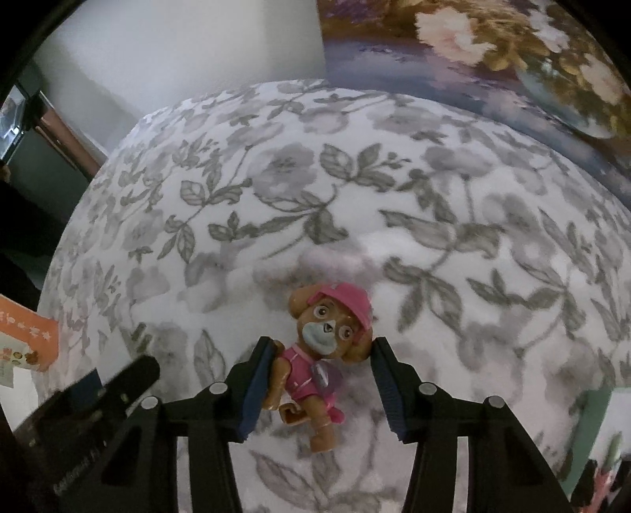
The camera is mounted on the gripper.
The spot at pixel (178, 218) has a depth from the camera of 0.204 meters.
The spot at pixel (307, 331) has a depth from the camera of 0.107 meters.
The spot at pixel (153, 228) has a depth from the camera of 0.208 meters.
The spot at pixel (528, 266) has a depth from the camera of 0.130 meters.
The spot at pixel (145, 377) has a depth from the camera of 0.108 meters.
